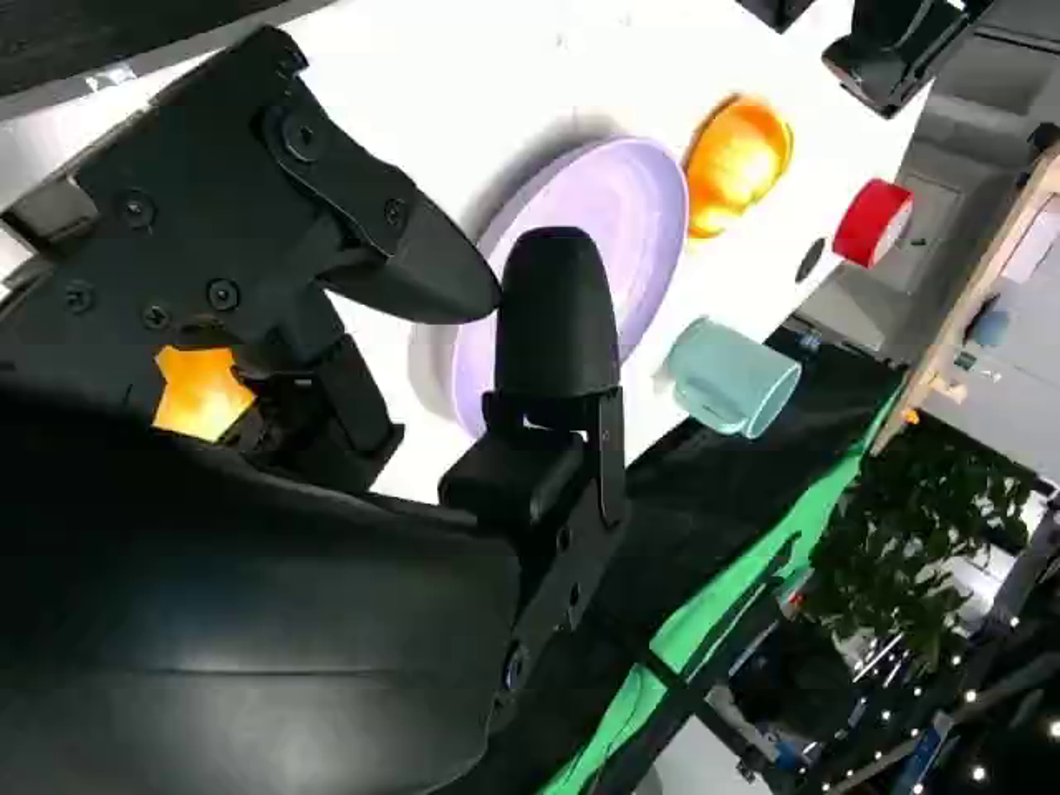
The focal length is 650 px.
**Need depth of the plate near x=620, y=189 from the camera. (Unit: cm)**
It's roughly 37 centimetres from the lens.

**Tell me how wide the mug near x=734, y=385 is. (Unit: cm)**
I'd put it at 11 centimetres.

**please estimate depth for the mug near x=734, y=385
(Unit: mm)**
Approximately 545 millimetres.

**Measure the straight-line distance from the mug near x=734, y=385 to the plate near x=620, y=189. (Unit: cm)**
Straight line: 24 centimetres.

